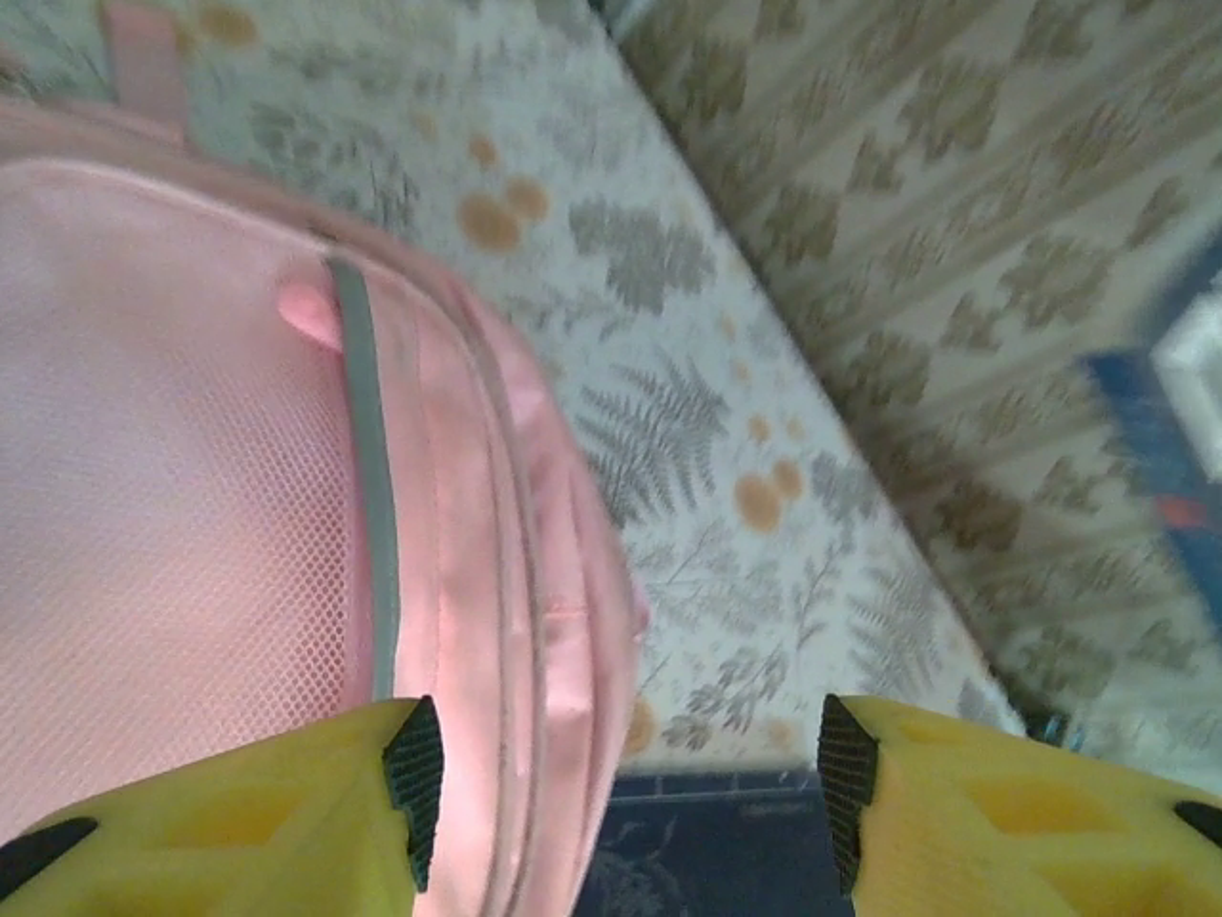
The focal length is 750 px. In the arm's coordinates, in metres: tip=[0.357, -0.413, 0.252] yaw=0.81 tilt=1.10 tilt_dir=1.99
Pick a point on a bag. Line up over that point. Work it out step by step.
Bag: at (298, 486)
Where the gripper would land: (238, 829)
Gap right in the image ≈ -0.027 m, after correcting for the viewing angle (in raw pixels, the point is right of the landing spot)
Gap up in the image ≈ 0.072 m
Image right, in the arm's axes = (cos(yaw), sin(yaw)) = (cos(0.81), sin(0.81)) = (0.689, 0.724)
Image up, in the arm's axes = (-sin(yaw), cos(yaw)) = (-0.724, 0.689)
Move = gap right × image right + gap up × image up = -0.027 × (0.689, 0.724) + 0.072 × (-0.724, 0.689) = (-0.071, 0.030) m
New position = tip + move = (0.357, -0.413) + (-0.071, 0.030) = (0.286, -0.383) m
Distance to move = √((-0.071)² + 0.030²) = 0.077 m
Already lined up (within 0.02 m)? 0.077 ≥ 0.02, so no
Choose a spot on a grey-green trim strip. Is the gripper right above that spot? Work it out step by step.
Grey-green trim strip: at (350, 285)
Where the gripper would land: (238, 829)
Gap right in the image ≈ -0.027 m, after correcting for the viewing angle (in raw pixels, the point is right of the landing spot)
Gap up in the image ≈ 0.136 m
Image right, in the arm's axes = (cos(yaw), sin(yaw)) = (cos(0.81), sin(0.81)) = (0.689, 0.724)
Image up, in the arm's axes = (-sin(yaw), cos(yaw)) = (-0.724, 0.689)
Move = gap right × image right + gap up × image up = -0.027 × (0.689, 0.724) + 0.136 × (-0.724, 0.689) = (-0.117, 0.074) m
New position = tip + move = (0.357, -0.413) + (-0.117, 0.074) = (0.240, -0.339) m
Distance to move = √((-0.117)² + 0.074²) = 0.138 m
Lined up (within 0.02 m)? 0.138 ≥ 0.02, so no
